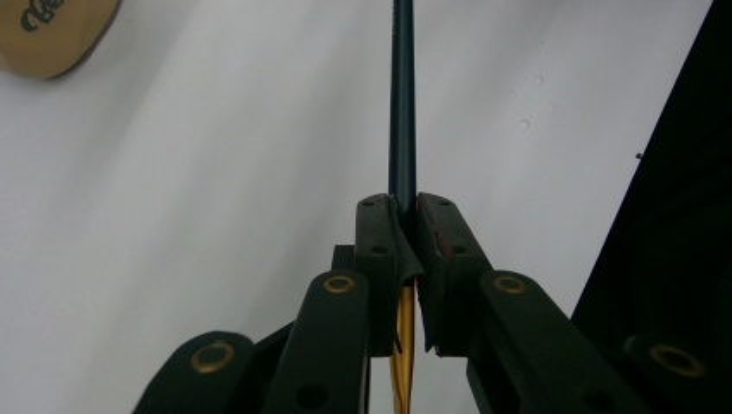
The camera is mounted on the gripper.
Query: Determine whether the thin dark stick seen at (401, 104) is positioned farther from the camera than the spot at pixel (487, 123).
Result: no
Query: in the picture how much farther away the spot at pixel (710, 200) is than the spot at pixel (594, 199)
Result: 55 mm
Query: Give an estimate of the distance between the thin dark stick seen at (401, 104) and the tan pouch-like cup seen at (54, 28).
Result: 168 mm
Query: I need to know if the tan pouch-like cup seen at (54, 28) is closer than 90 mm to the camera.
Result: no
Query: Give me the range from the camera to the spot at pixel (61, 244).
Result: 181 mm
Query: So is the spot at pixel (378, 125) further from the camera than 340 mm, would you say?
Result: no
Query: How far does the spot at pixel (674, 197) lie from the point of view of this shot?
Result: 234 mm
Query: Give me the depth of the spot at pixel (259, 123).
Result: 181 mm
